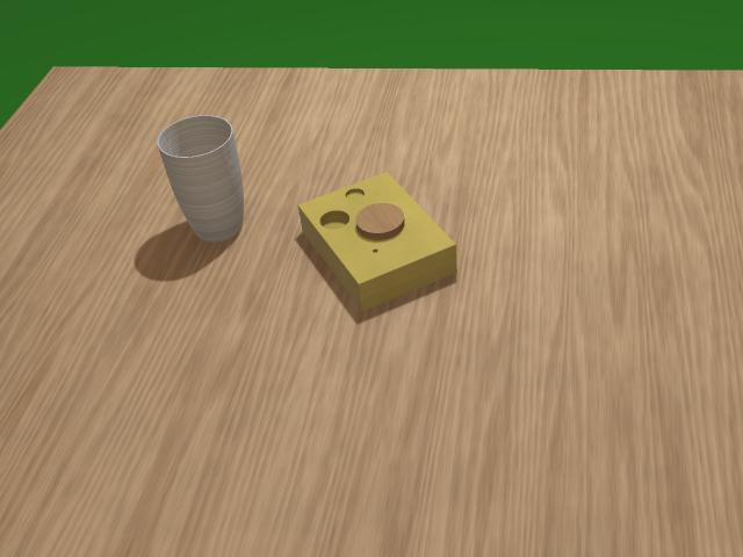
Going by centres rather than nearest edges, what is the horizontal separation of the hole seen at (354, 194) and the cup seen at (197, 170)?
Roughly 15.2 cm.
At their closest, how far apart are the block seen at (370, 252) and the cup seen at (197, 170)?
Roughly 6.0 cm.
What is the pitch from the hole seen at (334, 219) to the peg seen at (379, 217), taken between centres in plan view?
Roughly 4.8 cm.
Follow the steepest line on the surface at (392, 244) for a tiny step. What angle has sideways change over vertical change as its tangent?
Roughly 89°.
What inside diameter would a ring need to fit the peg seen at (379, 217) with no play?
Roughly 4.8 cm.
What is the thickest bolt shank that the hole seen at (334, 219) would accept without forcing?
Roughly 3.0 cm.
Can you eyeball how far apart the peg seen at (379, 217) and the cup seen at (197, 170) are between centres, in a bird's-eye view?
Roughly 18.8 cm.
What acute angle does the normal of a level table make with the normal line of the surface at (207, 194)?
Roughly 87°.
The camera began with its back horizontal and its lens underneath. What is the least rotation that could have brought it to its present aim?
Roughly 48°.
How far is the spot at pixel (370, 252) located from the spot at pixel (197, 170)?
Roughly 18.8 cm.
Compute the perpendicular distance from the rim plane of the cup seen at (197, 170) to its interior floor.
Roughly 11.0 cm.
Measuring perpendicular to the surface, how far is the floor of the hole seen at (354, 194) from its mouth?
Roughly 0.5 cm.
